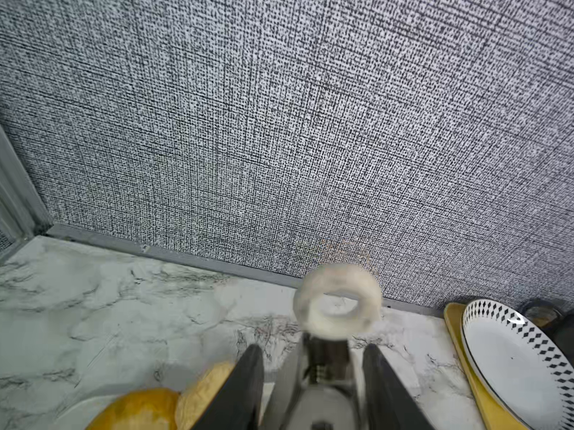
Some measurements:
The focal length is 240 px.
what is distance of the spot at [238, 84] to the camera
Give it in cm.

27.8

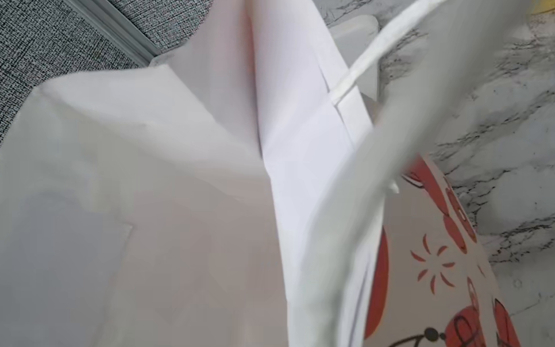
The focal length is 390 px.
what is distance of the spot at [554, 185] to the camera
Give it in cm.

26.3

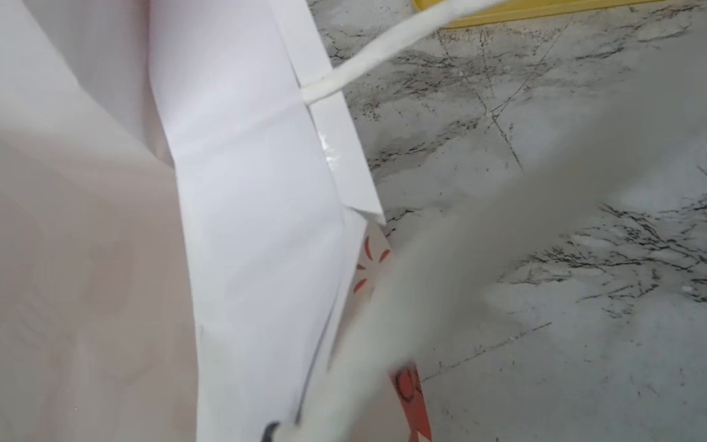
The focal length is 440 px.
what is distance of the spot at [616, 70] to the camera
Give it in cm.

34.1

